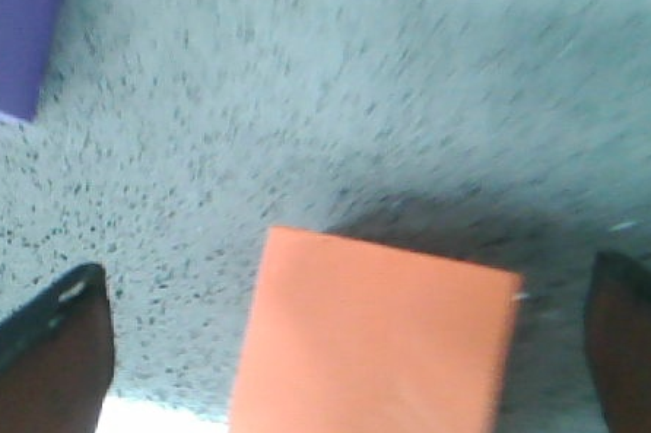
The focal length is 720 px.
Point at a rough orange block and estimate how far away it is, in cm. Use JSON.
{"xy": [370, 379], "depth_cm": 15.8}
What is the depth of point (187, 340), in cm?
22.7
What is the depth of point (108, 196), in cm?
24.0
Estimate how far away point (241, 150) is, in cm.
23.7
